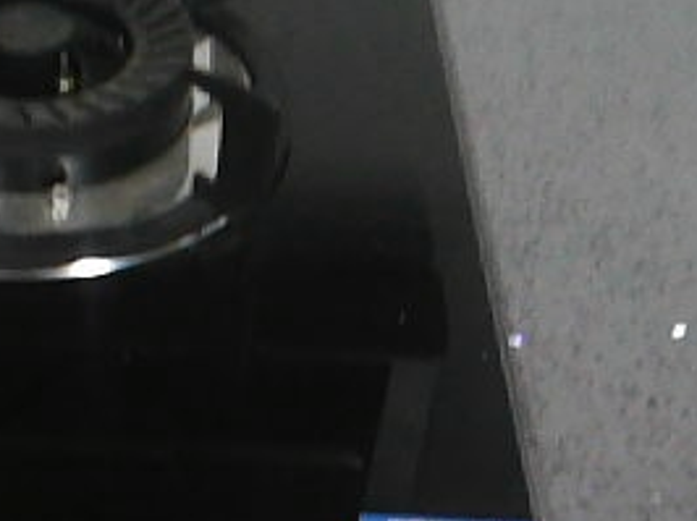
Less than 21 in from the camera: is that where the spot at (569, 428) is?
yes
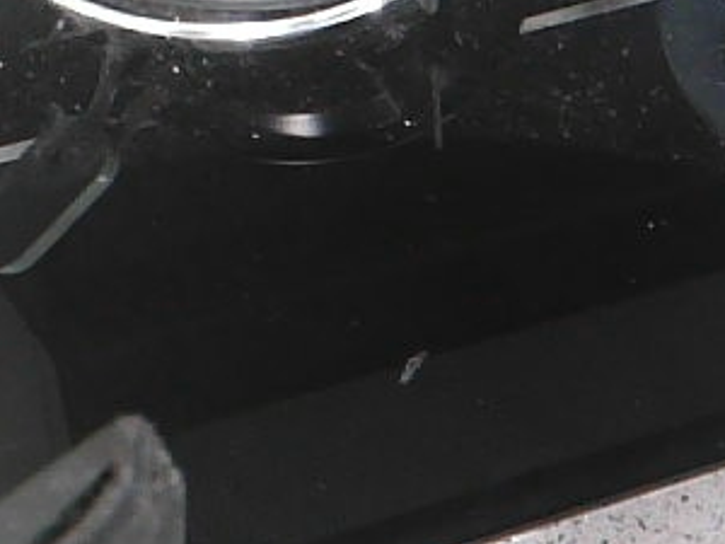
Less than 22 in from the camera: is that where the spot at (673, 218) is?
yes
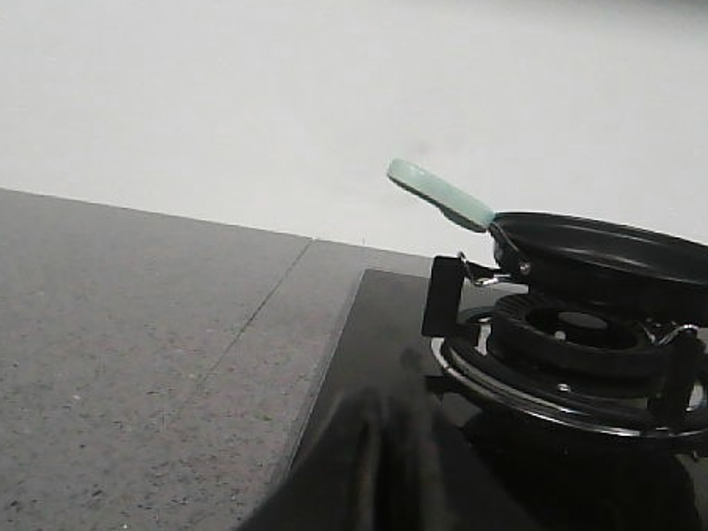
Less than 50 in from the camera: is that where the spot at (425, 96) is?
yes
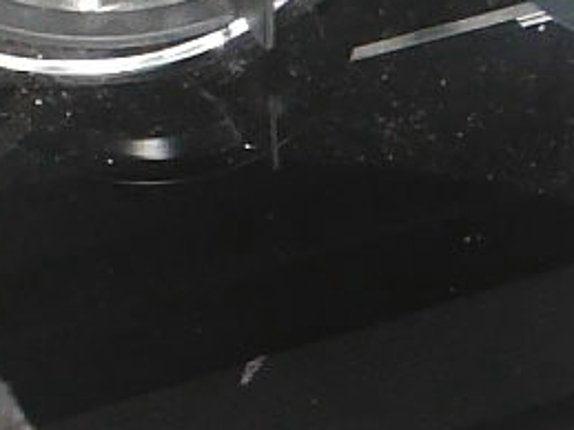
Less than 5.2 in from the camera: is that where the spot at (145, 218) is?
no
